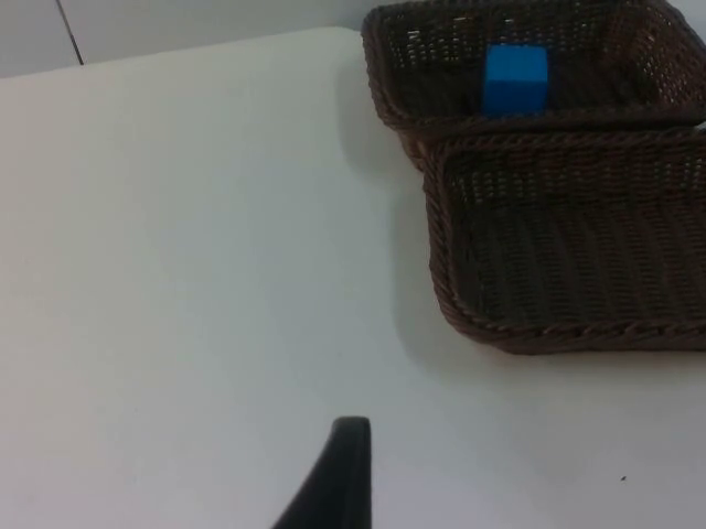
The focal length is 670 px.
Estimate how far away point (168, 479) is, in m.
0.41
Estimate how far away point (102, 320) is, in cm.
49.3
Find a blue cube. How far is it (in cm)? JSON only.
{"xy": [515, 68], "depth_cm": 56.7}
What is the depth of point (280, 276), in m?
0.52
